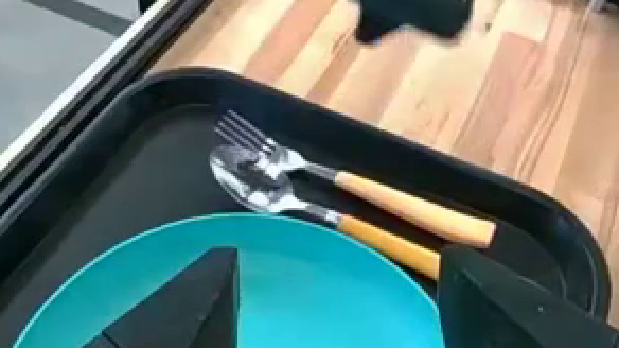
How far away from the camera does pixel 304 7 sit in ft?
2.008

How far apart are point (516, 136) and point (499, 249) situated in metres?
0.108

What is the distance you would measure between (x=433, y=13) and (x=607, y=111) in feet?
1.054

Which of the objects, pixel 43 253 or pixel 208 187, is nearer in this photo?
pixel 43 253

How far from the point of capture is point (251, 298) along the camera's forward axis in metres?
0.417

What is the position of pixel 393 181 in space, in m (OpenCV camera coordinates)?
(0.059, 0.005, 0.493)

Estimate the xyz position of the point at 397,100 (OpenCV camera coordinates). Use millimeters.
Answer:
(69, -58, 545)

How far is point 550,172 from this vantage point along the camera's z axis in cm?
50.9

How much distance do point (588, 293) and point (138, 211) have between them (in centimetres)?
29.1

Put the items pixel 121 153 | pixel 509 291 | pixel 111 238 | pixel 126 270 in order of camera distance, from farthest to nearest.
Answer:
pixel 121 153
pixel 111 238
pixel 126 270
pixel 509 291

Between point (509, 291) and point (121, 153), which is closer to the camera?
point (509, 291)

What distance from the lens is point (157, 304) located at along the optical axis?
8.2cm

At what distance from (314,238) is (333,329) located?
2.18 inches

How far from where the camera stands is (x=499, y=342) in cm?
8.5

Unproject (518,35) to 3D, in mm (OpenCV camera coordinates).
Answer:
(183, -122, 607)

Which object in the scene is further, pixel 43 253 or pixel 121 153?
pixel 121 153

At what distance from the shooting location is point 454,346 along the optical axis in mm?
99

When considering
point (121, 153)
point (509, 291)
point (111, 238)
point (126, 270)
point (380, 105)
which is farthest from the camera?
point (380, 105)

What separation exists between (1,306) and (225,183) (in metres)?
0.162

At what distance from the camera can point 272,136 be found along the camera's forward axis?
1.679ft

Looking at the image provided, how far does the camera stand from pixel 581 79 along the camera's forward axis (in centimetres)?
57.5

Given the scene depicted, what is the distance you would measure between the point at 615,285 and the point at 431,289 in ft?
0.401

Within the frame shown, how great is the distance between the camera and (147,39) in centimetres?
54.9
